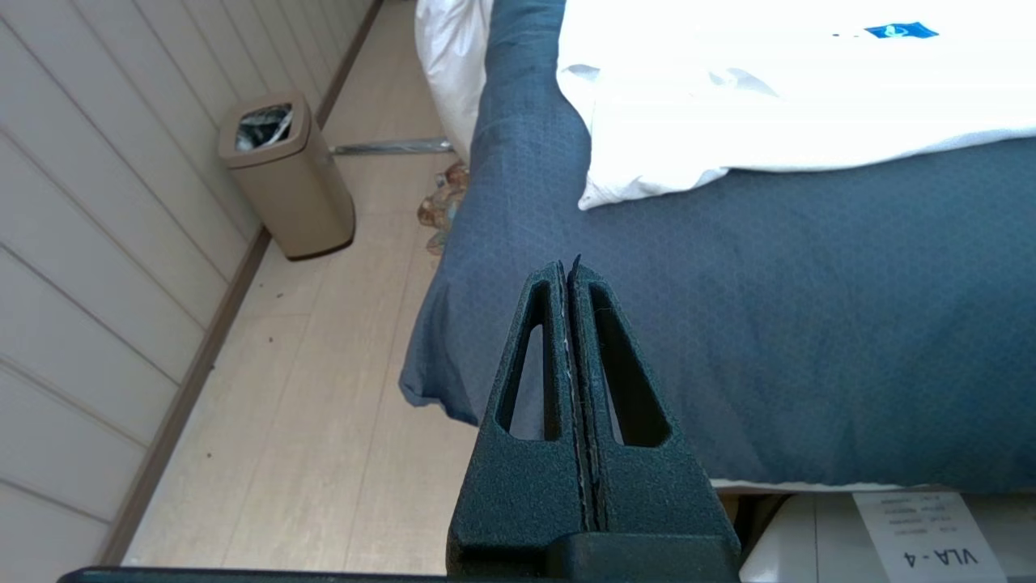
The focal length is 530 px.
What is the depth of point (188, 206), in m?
1.21
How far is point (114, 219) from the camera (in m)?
1.02
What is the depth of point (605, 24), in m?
0.45
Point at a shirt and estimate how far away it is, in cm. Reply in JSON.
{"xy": [729, 106], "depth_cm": 38.7}
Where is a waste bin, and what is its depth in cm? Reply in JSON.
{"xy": [282, 179], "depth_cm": 123.3}
